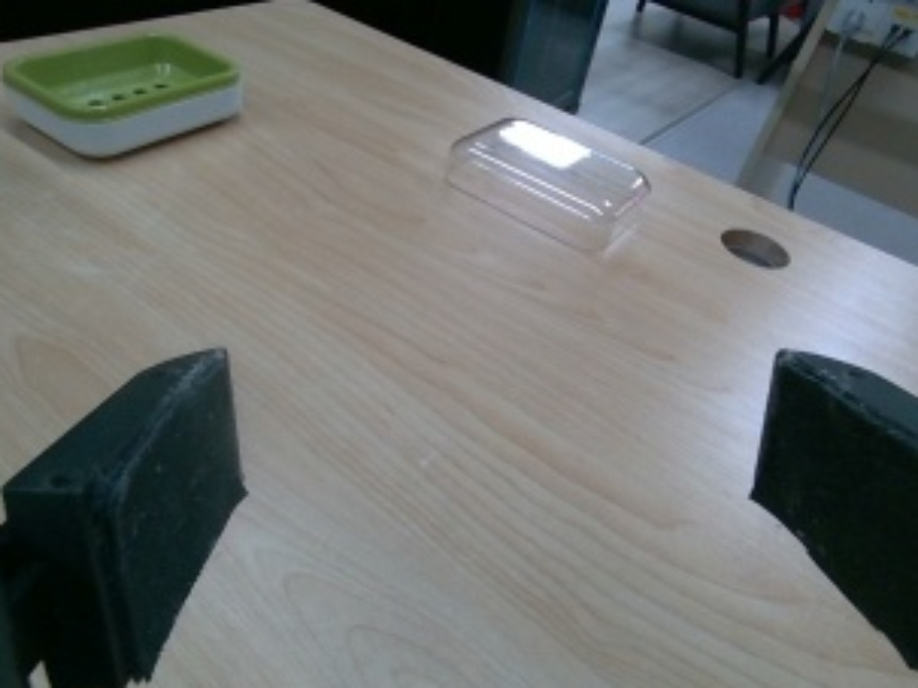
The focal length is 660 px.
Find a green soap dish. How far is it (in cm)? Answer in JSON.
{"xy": [168, 92], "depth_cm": 42.3}
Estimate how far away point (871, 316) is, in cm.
43.3
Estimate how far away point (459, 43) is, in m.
1.508
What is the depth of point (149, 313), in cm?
32.0
